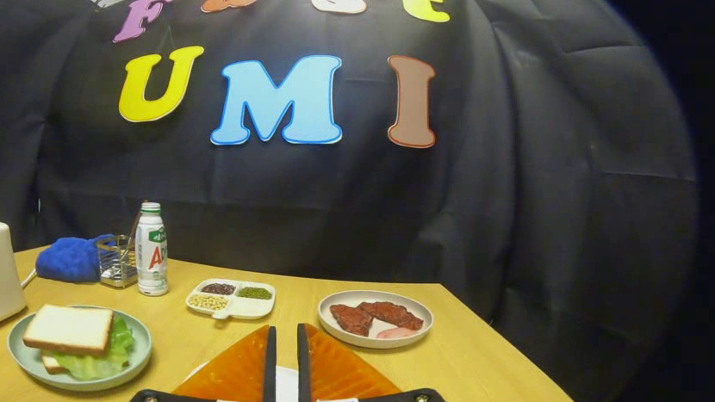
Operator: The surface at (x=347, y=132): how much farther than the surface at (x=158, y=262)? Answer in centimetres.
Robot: 28.0
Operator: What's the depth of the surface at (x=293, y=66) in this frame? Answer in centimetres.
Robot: 67.8
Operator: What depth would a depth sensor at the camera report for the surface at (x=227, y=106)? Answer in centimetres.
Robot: 66.2
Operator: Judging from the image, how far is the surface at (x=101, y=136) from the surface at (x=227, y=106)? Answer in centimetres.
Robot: 47.5
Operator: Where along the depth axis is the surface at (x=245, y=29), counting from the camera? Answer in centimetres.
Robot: 67.2
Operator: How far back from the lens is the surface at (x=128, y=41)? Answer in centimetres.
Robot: 62.2
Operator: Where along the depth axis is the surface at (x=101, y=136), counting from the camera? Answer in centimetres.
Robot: 60.9
